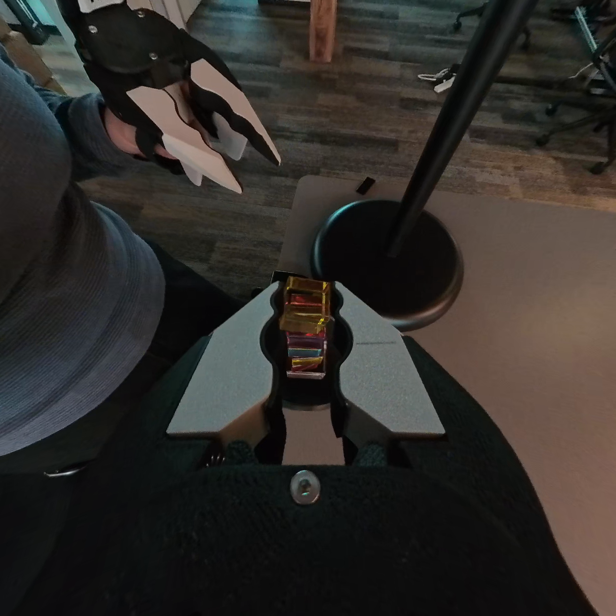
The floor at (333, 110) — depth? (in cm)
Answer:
Roughly 194 cm.
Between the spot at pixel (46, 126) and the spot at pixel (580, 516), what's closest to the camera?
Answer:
The spot at pixel (46, 126).
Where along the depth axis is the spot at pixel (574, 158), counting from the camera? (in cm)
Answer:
Roughly 175 cm.
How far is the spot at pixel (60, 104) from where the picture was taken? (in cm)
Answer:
Roughly 27 cm.
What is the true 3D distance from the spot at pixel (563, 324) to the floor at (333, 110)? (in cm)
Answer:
Roughly 217 cm.
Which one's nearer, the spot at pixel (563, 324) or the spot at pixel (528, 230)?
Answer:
The spot at pixel (563, 324).
